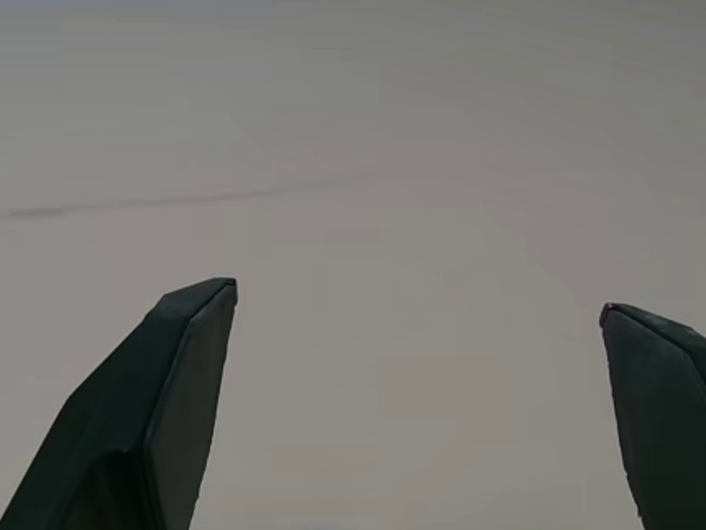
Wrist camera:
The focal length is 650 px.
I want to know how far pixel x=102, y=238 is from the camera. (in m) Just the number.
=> 0.387
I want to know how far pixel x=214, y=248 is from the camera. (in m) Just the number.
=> 0.369
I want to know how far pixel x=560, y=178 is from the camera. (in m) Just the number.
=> 0.420
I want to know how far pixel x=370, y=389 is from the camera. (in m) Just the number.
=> 0.267
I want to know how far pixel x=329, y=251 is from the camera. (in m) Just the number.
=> 0.361
